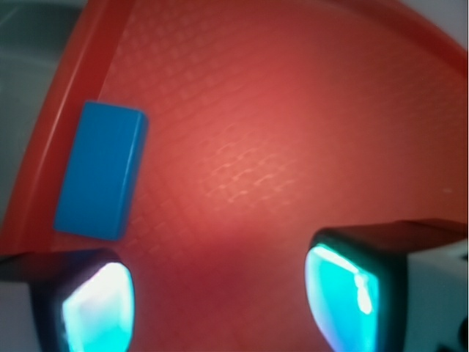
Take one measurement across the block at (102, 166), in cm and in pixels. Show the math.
Physical size ≈ 5.8 cm
Opposite edges: (86, 236), (116, 105)
Size in pixels = sqrt((116 - 86)^2 + (236 - 105)^2) = 134 px
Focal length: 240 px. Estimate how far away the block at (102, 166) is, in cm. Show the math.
Depth = focal length * physical size / size in pixels = 240 * 5.8 / 134 = 10.4 cm
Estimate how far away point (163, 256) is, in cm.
11.4
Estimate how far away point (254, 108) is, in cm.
12.9
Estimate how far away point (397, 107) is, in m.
0.144
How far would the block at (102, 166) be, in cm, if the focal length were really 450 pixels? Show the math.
Depth = focal length * physical size / size in pixels = 450 * 5.8 / 134 = 19.5 cm
